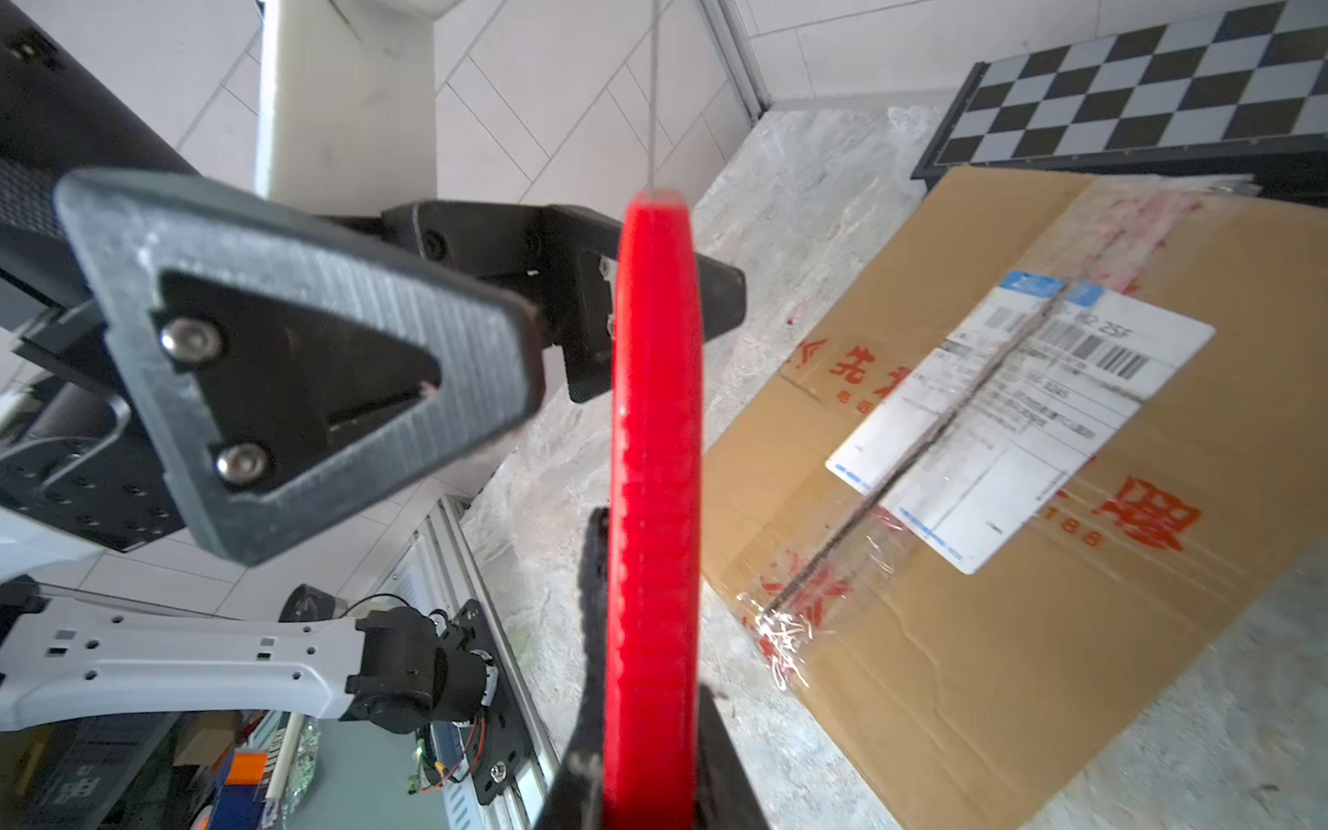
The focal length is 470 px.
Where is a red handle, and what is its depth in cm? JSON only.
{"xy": [657, 318], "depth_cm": 5.6}
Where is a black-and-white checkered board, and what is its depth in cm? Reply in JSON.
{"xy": [1067, 84], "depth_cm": 36.5}
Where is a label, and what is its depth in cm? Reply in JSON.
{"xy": [1081, 373], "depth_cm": 19.8}
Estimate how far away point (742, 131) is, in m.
0.720
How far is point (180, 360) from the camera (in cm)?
8.1
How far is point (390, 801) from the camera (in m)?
0.514
